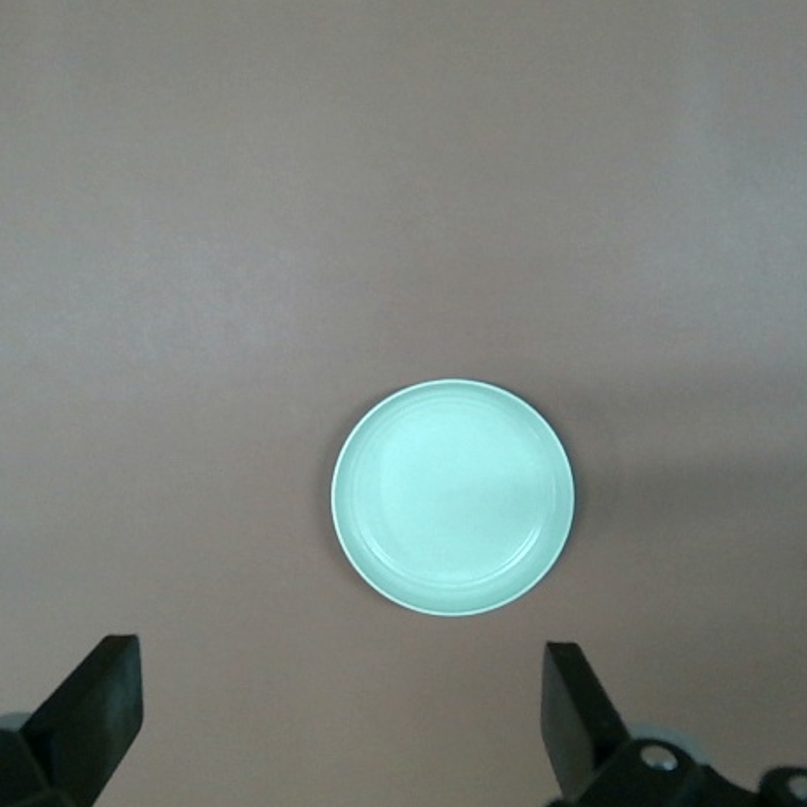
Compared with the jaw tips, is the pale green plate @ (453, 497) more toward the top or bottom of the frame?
top
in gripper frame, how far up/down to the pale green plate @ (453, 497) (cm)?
down by 4 centimetres
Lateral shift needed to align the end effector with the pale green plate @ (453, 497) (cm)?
right by 7 centimetres
